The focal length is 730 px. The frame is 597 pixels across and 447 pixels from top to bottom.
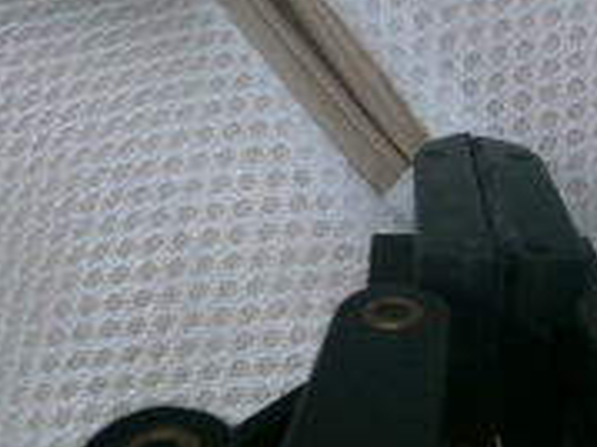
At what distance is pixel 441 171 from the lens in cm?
8.6

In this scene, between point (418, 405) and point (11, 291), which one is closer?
point (418, 405)

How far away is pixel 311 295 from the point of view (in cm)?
11.0

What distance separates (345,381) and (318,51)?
0.073m

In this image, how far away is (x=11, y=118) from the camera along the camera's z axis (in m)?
0.133

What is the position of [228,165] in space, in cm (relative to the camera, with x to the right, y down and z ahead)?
(-1.1, -1.0, 12.1)

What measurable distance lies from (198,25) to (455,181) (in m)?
0.063

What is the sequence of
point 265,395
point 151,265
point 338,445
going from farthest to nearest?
point 151,265, point 265,395, point 338,445

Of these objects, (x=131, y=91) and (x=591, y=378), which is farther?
(x=131, y=91)

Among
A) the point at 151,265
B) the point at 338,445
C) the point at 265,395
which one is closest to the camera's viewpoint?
the point at 338,445

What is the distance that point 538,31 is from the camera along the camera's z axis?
11.0 centimetres

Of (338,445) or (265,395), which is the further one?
(265,395)

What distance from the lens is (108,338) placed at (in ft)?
0.404

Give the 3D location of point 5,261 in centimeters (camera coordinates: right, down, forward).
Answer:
(-4.8, 0.6, 13.1)

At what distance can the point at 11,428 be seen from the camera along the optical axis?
128 millimetres

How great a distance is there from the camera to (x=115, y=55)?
0.131 metres

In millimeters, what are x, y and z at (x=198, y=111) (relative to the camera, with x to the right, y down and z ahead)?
(-16, -19, 124)

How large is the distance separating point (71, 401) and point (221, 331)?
27 mm

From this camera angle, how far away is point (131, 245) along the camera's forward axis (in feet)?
0.407

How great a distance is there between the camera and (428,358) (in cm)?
6.2

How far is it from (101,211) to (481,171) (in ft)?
0.222

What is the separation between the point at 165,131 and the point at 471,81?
2.04 inches

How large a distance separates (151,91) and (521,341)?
8.0 cm
